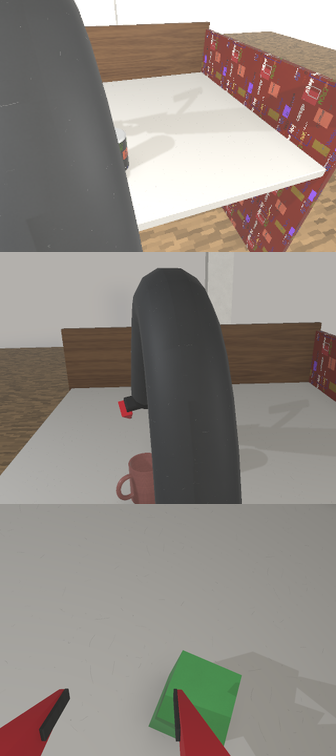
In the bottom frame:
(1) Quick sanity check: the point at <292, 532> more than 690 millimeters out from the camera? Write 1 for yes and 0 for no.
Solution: 0
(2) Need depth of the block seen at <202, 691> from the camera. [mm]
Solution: Somewhere near 198 millimeters.
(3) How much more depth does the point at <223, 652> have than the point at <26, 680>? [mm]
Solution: It's 49 millimeters deeper.
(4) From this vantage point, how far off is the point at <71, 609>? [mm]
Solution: About 294 millimeters.
